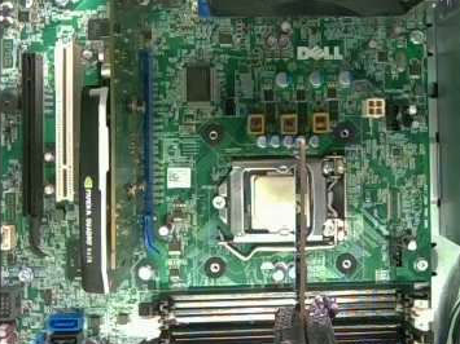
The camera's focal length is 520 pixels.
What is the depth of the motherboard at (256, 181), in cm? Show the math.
Real size ≈ 24.3 cm
Endpoints: (0, 177), (428, 185)
Size in pixels = √((428 − 0)² + (185 − 177)²) = 428 px
Depth = focal length × real size ÷ size in pixels = 520 × 24.3 ÷ 428 = 29.5 cm
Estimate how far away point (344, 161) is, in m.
0.293
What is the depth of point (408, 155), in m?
0.299
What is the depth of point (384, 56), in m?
0.299
